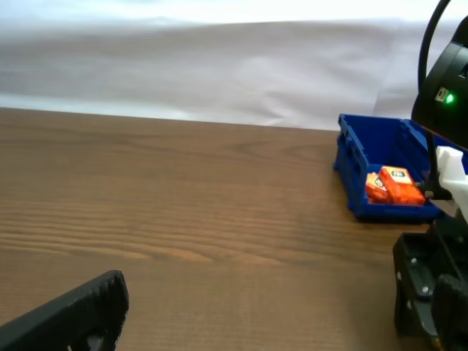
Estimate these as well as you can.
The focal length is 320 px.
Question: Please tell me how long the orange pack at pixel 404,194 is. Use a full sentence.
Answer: The estimate for the length of the orange pack at pixel 404,194 is 58 mm.

